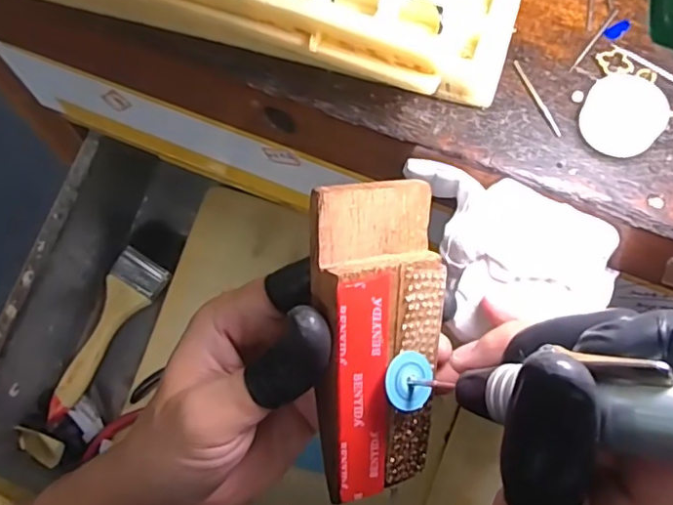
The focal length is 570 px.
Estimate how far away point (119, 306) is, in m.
0.477
